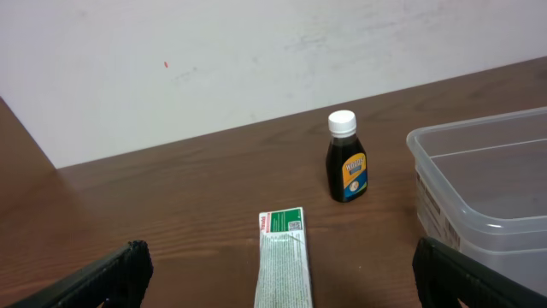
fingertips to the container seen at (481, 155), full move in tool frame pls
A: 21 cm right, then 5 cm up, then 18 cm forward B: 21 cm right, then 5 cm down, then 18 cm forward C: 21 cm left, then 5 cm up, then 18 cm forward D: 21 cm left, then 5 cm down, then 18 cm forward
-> B
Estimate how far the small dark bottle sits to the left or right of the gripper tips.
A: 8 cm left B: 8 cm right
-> B
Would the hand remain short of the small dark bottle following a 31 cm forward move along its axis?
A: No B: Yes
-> A
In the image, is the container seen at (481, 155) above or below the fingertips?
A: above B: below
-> A
